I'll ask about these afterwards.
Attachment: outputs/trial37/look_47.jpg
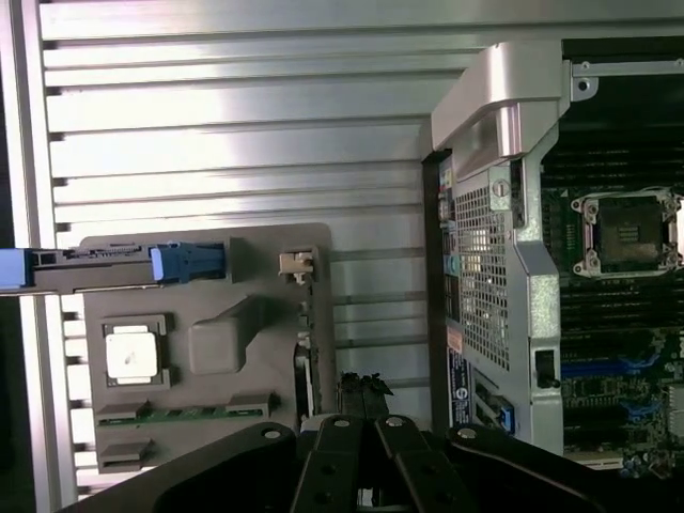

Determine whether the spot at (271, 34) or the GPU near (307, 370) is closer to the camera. GPU near (307, 370)
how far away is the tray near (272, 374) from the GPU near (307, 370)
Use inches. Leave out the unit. 3
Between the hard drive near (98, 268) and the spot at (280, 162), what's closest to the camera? hard drive near (98, 268)
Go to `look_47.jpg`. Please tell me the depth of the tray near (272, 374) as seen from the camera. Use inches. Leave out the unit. 15
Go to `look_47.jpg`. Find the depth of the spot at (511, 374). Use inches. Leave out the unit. 9
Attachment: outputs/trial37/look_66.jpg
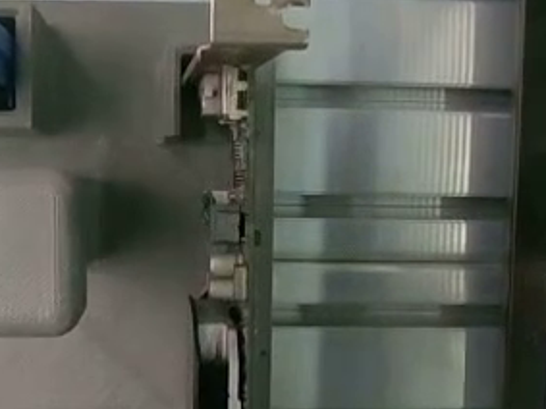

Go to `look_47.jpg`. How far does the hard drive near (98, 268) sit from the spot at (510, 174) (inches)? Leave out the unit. 9
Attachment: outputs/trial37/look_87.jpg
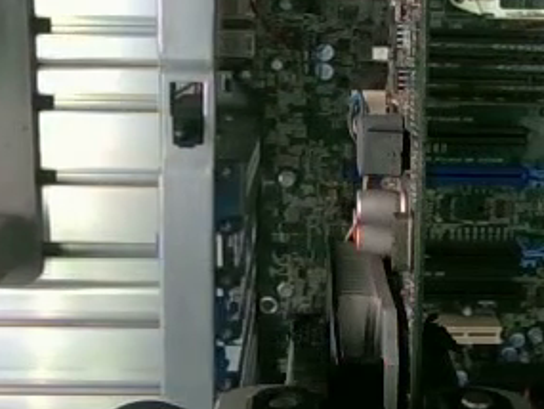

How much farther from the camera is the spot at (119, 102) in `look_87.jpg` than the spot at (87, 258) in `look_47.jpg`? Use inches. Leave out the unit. 7
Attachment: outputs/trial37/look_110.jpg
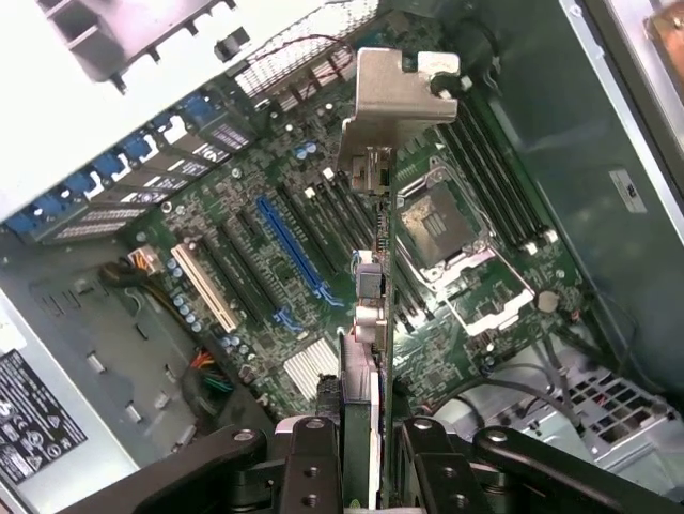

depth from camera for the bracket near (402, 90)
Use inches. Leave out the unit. 4
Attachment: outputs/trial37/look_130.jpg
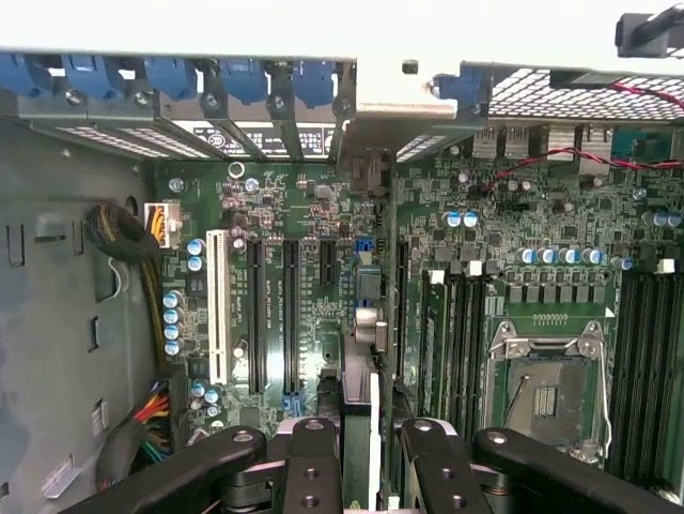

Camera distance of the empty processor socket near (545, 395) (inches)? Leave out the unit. 10
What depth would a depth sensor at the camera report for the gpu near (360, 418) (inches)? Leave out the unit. 5
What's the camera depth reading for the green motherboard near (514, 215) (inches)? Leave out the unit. 10
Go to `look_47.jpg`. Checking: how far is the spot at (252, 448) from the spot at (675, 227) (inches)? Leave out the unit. 16
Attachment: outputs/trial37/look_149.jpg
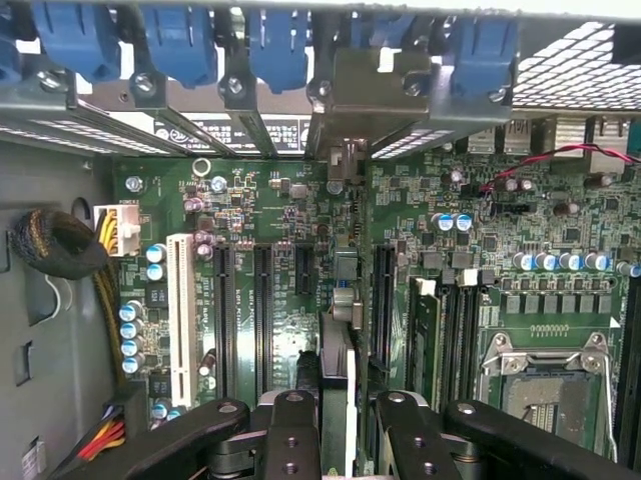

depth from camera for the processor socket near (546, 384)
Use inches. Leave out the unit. 9
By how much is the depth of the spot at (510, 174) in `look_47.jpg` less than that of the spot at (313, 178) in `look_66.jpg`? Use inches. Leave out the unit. 2
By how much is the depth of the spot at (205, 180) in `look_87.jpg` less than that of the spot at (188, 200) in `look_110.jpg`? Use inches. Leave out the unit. 5
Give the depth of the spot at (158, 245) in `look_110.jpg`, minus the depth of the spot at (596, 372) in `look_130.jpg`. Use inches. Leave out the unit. 4
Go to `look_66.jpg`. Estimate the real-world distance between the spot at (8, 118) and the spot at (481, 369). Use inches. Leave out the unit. 8
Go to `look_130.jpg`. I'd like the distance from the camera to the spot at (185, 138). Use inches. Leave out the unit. 6
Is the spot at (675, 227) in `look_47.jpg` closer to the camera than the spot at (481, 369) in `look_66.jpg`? No.
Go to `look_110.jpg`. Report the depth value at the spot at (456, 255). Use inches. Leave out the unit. 14
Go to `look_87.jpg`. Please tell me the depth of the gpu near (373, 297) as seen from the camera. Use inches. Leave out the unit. 6
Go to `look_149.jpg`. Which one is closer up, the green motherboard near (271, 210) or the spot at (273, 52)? spot at (273, 52)
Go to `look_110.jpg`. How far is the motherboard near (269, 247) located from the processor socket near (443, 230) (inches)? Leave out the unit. 6
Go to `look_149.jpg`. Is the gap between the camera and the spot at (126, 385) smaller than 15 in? Yes.
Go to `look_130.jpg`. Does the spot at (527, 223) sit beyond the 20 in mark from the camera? No.
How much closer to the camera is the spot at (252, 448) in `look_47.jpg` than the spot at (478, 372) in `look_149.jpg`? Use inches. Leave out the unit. 5
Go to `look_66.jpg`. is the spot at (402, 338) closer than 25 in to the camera Yes.
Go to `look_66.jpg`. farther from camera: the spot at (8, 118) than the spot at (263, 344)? No.
